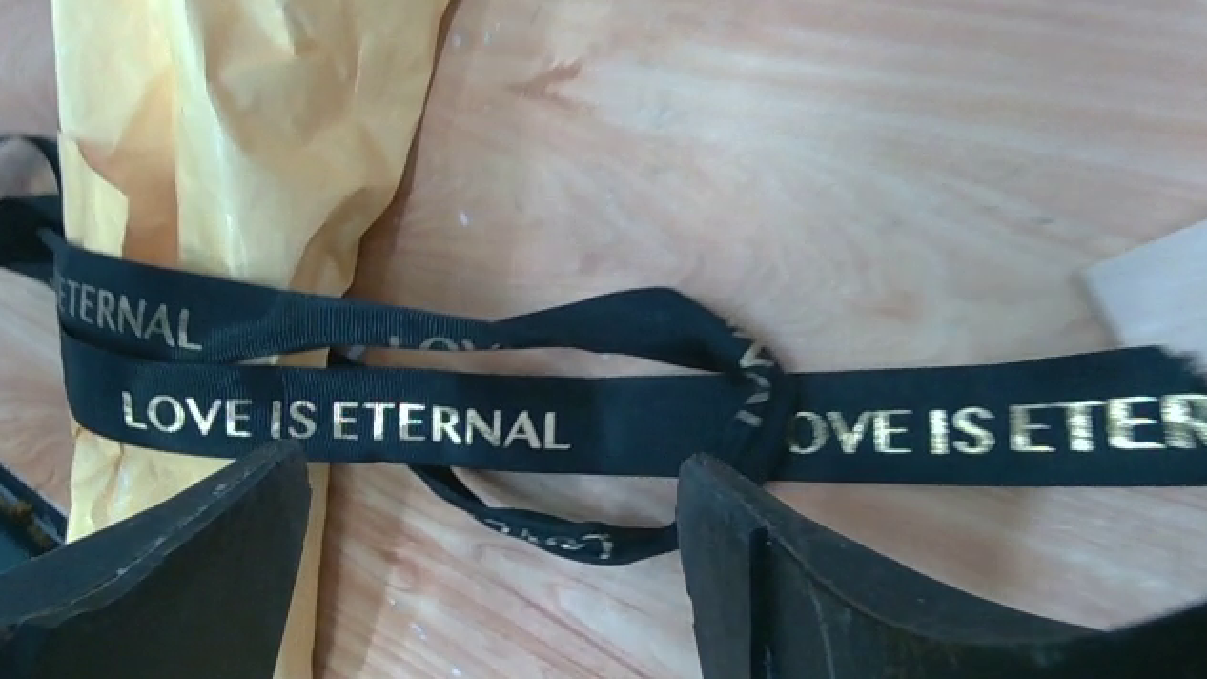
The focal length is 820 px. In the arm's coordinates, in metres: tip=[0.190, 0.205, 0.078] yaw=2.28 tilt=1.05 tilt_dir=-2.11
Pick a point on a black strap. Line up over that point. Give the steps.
Black strap: pixel (1110, 418)
Spot straight below the gripper: (630, 453)
Gap right in the image ≈ 0.099 m
Gap up in the image ≈ 0.007 m
Image right, in the arm's axes = (cos(yaw), sin(yaw)) = (cos(2.28), sin(2.28)) = (-0.651, 0.759)
Image up, in the arm's axes = (-sin(yaw), cos(yaw)) = (-0.759, -0.651)
Move = gap right · image right + gap up · image up = 0.099 · (-0.651, 0.759) + 0.007 · (-0.759, -0.651) = (-0.070, 0.071) m
Target = tip + move = (0.190, 0.205) + (-0.070, 0.071) = (0.120, 0.276) m
Distance to move = √((-0.070)² + 0.071²) = 0.100 m
Already lined up (within 0.02 m)? 0.100 ≥ 0.02, so no
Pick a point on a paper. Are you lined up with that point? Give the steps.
Paper: pixel (246, 18)
Spot straight below the gripper: (630, 453)
Gap right in the image ≈ -0.073 m
Gap up in the image ≈ 0.108 m
Image right, in the arm's axes = (cos(yaw), sin(yaw)) = (cos(2.28), sin(2.28)) = (-0.651, 0.759)
Image up, in the arm's axes = (-sin(yaw), cos(yaw)) = (-0.759, -0.651)
Move = gap right · image right + gap up · image up = -0.073 · (-0.651, 0.759) + 0.108 · (-0.759, -0.651) = (-0.034, -0.126) m
Target = tip + move = (0.190, 0.205) + (-0.034, -0.126) = (0.156, 0.079) m
Distance to move = √((-0.034)² + (-0.126)²) = 0.131 m
Lined up (within 0.02 m)? 0.131 ≥ 0.02, so no
